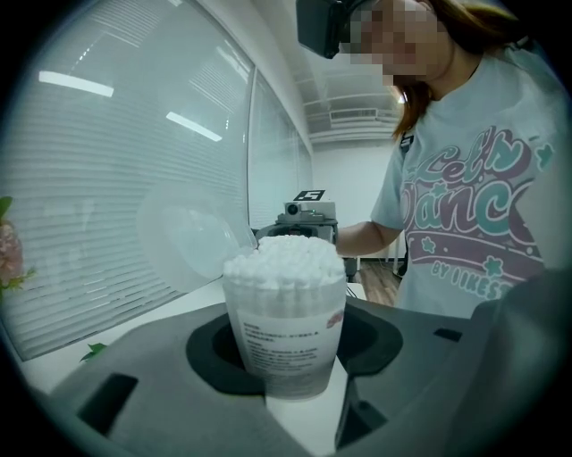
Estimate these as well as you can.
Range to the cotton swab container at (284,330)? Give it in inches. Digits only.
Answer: 2.1
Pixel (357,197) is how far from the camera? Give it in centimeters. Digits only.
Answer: 253.7
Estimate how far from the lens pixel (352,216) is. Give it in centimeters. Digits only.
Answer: 257.2
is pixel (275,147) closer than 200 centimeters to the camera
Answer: yes
